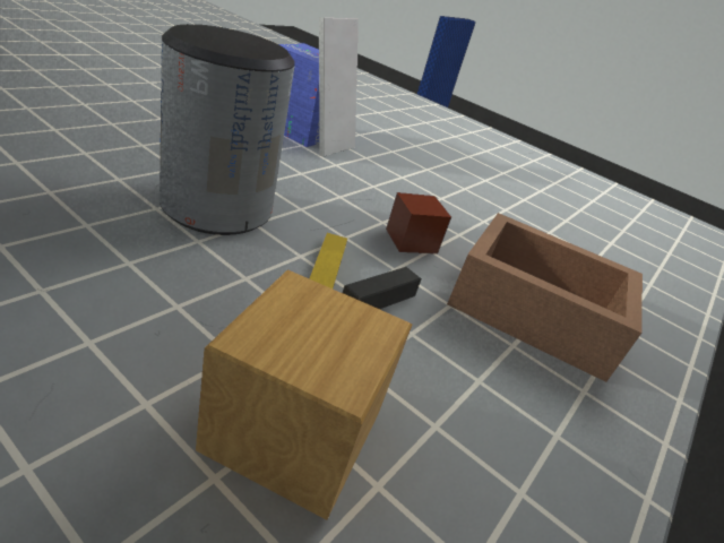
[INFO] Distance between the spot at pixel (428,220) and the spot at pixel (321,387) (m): 0.209
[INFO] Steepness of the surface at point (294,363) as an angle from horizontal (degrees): 0
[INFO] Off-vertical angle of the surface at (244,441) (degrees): 0
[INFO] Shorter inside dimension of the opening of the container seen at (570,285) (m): 0.060
